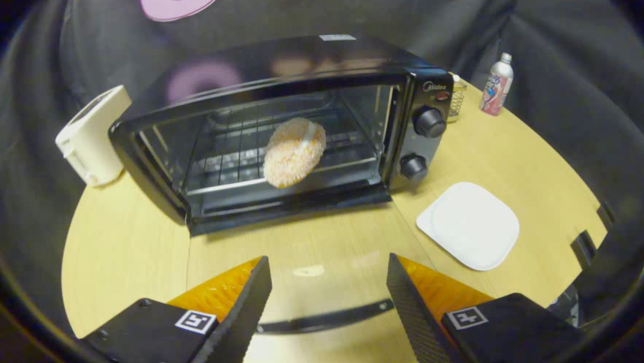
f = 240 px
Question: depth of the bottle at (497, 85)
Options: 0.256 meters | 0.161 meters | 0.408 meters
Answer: 0.408 meters

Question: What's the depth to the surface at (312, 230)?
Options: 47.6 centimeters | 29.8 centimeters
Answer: 29.8 centimeters

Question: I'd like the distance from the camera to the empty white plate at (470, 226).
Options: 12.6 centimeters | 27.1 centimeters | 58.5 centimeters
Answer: 27.1 centimeters

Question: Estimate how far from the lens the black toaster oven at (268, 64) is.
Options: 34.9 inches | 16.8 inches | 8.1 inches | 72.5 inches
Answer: 8.1 inches

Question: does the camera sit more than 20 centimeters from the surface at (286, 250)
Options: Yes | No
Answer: Yes

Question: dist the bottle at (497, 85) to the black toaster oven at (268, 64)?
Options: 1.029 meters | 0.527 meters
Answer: 0.527 meters

